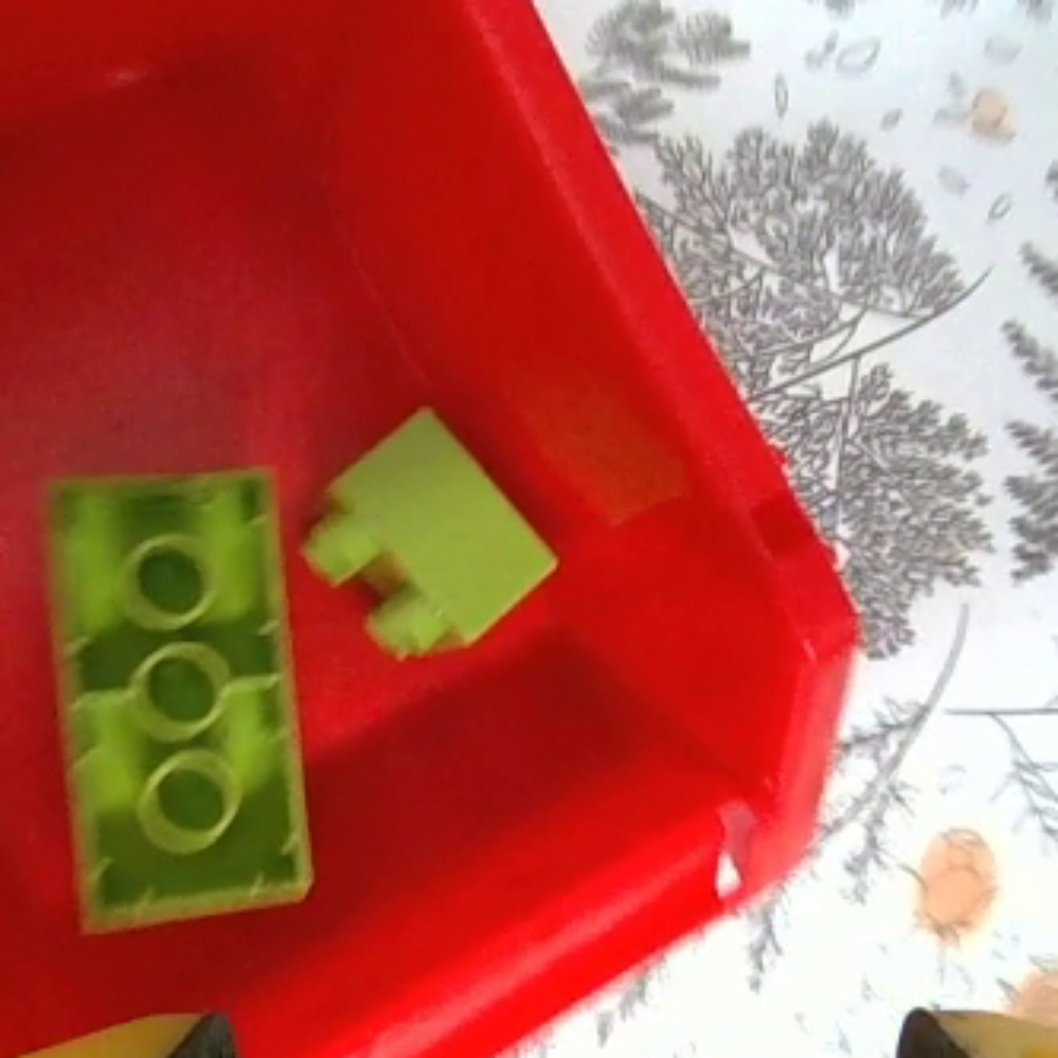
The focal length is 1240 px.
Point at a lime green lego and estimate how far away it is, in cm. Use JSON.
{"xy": [169, 598], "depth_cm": 18.2}
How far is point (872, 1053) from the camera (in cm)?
23.9
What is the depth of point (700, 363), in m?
0.152
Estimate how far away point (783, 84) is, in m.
0.248
